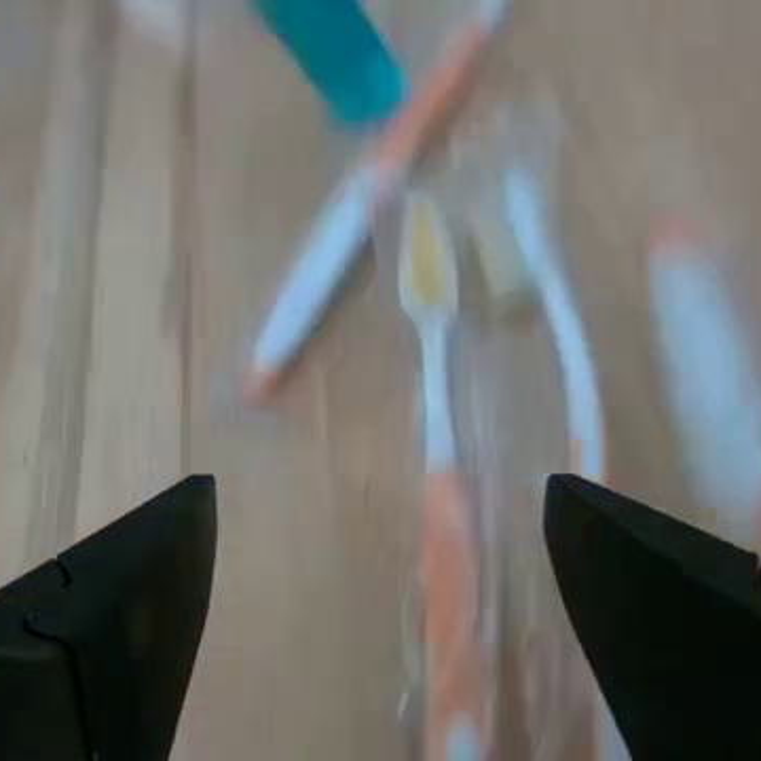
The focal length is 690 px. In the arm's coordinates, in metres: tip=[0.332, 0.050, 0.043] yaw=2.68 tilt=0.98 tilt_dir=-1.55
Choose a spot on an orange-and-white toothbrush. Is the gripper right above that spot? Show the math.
Orange-and-white toothbrush: pixel (438, 425)
Where the gripper would land: (475, 548)
Offset right in the image ≈ -0.005 m
Offset up in the image ≈ 0.028 m
Image right, in the arm's axes = (cos(yaw), sin(yaw)) = (cos(2.68), sin(2.68)) = (-0.895, 0.445)
Image up, in the arm's axes = (-sin(yaw), cos(yaw)) = (-0.445, -0.895)
Move = offset right × image right + offset up × image up = -0.005 × (-0.895, 0.445) + 0.028 × (-0.445, -0.895) = (-0.008, -0.027) m
Goal = tip + move = (0.332, 0.050) + (-0.008, -0.027) = (0.324, 0.023) m
Distance to move = √((-0.008)² + (-0.027)²) = 0.028 m
Lined up (within 0.02 m)? 0.028 ≥ 0.02, so no
